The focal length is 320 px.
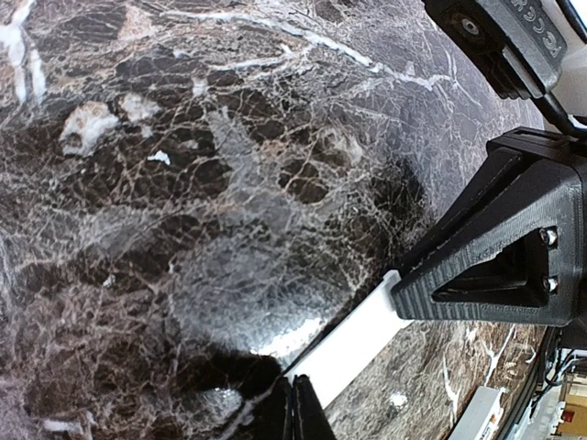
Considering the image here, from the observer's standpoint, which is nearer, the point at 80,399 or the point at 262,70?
the point at 80,399

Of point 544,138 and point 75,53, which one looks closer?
point 75,53

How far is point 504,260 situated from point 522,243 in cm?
1.4

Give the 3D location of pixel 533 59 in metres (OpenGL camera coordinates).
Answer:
(0.075, 0.049, -0.066)

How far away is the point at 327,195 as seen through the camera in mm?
110

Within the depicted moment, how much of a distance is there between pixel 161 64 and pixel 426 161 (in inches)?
5.06

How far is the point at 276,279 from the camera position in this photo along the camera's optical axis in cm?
9.7

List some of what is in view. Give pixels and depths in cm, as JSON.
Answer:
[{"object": "short white cover plate", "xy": [353, 344], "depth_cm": 11.1}]

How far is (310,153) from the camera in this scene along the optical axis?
0.108 metres

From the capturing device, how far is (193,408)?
7.9cm

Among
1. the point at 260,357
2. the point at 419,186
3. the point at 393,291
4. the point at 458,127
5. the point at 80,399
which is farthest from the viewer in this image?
the point at 458,127

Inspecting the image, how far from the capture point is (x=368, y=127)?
125 mm

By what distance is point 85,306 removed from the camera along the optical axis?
0.067 m

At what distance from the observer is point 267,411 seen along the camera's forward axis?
0.230 ft

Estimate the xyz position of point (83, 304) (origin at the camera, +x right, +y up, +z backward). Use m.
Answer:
(-0.051, -0.021, -0.067)

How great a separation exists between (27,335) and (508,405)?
1.266ft

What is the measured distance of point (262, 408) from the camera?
91 mm

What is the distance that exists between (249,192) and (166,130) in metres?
0.031
